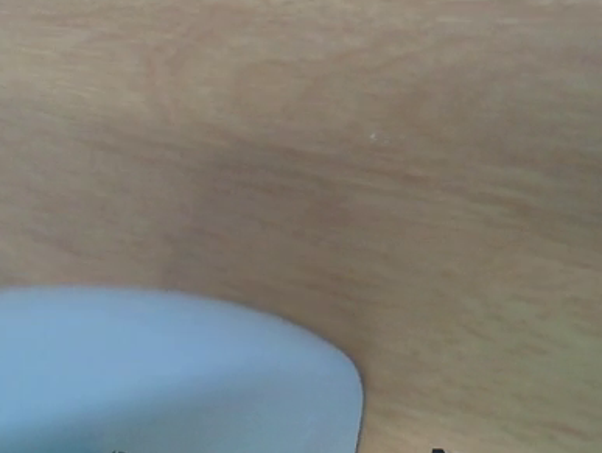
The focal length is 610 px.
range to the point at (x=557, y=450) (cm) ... 15
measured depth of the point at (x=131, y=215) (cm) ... 23
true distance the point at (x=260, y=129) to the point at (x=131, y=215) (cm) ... 6
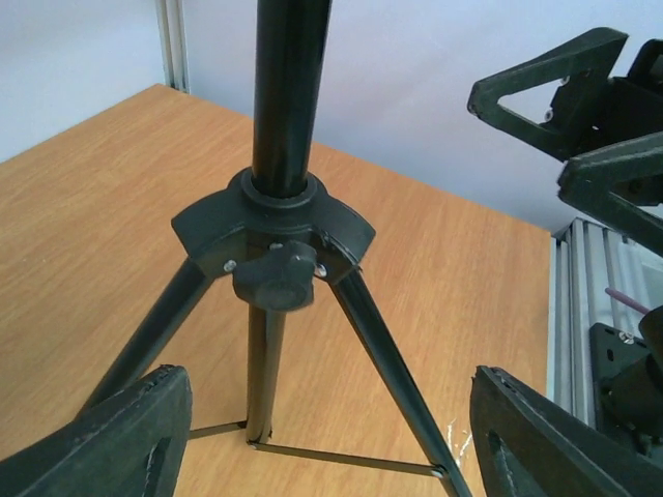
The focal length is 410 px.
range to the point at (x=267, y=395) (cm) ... 25
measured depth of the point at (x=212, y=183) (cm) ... 55
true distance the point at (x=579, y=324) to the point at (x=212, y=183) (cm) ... 50
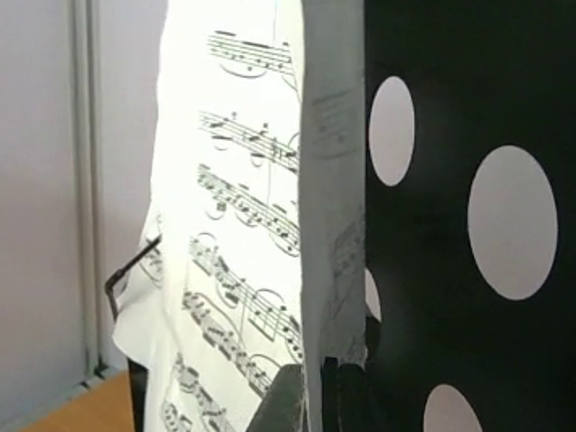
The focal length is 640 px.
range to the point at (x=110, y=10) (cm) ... 85
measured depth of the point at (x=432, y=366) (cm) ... 12
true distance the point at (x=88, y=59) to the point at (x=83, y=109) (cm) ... 7
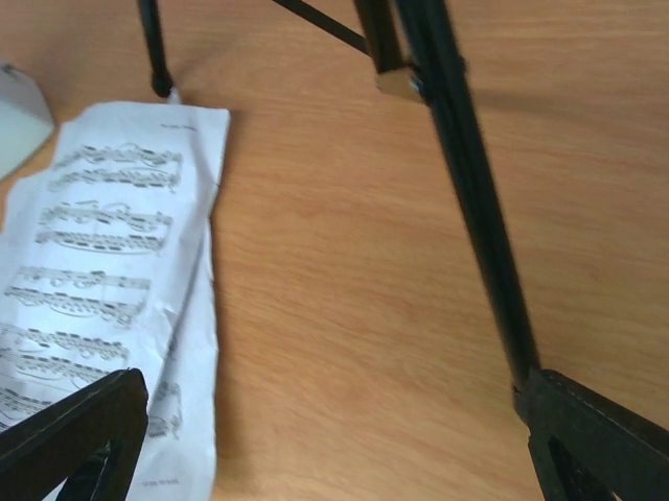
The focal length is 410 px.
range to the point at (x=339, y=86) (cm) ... 30
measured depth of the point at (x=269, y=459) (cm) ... 22
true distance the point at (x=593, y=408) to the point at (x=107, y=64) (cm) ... 47
